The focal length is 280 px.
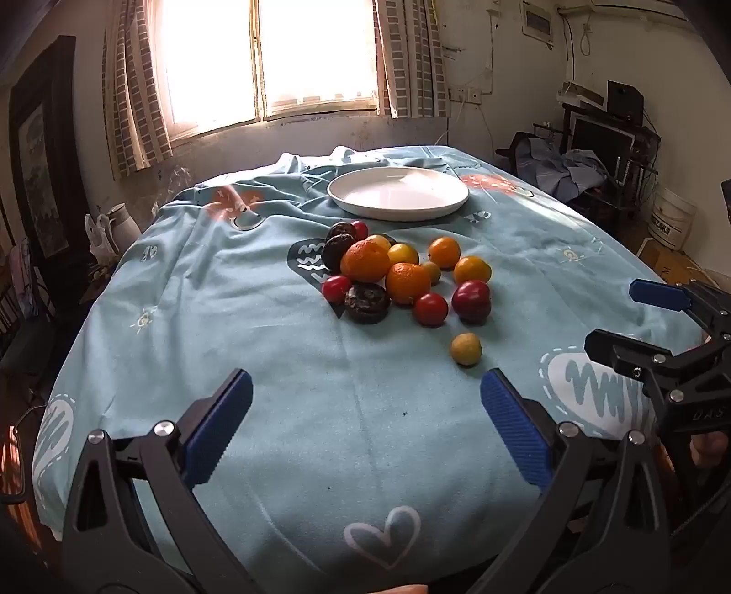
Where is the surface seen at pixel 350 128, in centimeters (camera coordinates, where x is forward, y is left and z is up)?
(117.3, 7.1, 76.6)

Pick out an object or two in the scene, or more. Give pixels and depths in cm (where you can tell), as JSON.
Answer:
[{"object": "fruits", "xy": [403, 279], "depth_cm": 26.4}, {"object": "white plate", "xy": [397, 208]}]

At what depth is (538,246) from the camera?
35.0 cm

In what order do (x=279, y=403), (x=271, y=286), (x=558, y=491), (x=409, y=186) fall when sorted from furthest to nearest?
(x=409, y=186)
(x=271, y=286)
(x=279, y=403)
(x=558, y=491)

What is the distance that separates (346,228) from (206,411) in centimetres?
30.9

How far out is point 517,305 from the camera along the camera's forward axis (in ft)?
0.87

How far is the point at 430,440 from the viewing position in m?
0.16

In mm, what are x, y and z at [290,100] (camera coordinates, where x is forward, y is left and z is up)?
(1033, 342, 859)

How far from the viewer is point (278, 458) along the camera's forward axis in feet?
0.51

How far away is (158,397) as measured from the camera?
195 millimetres

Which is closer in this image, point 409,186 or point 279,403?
point 279,403

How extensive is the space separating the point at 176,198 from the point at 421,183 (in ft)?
2.14

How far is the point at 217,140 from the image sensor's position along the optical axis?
1044mm

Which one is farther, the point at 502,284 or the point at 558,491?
the point at 502,284

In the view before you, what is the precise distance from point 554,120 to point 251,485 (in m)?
1.98

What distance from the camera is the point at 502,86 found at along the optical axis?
43.69 inches

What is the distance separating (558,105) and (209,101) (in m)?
1.93

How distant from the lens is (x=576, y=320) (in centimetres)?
23.1
